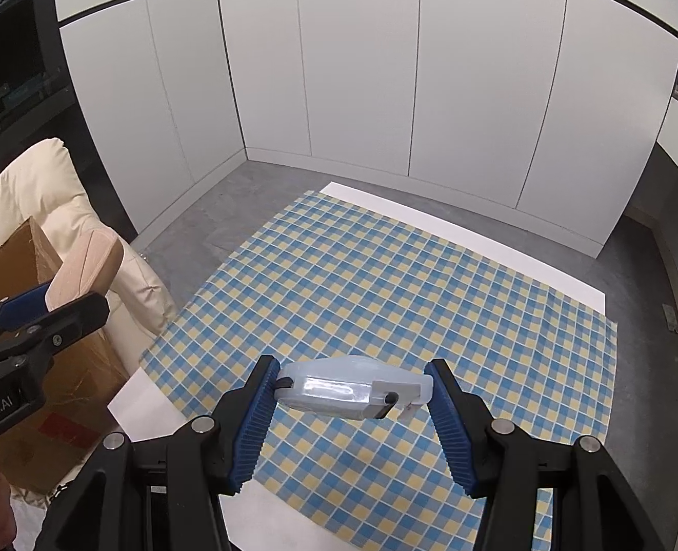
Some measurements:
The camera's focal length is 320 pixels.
### Estimate the true distance between pixel [271, 346] and pixel [519, 239]. Give it in feet.
Best guess: 3.7 ft.

### Looking at this photo, what's the depth of pixel [341, 142] (feet)?
4.2 ft.

### Please report the distance between the lens and pixel [519, 239]. Give it in feet.
3.7 ft, roughly.

### How far away does pixel [317, 106] sit from the point where this was shot (feet)?
The depth is 4.0 ft.

### Estimate how far from the lens pixel [271, 346] is. Give it in feet.
1.2 ft from the camera.

### Looking at this photo, what's the depth of pixel [423, 151] (feet)?
It's roughly 3.8 ft from the lens.

### Where along the depth axis is pixel [191, 209], counting from the camera (feet)?
Approximately 4.5 ft.

